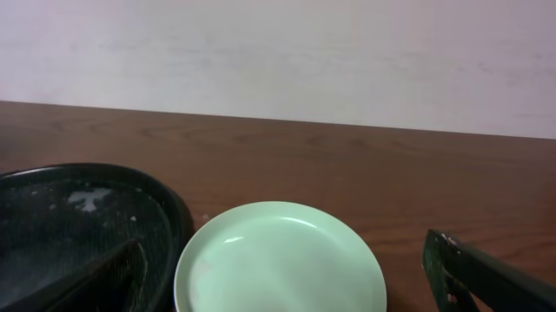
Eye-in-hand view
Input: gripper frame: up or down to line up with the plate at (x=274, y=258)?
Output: You'd move down.
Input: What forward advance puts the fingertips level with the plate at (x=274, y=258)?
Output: The plate at (x=274, y=258) is 15 cm ahead.
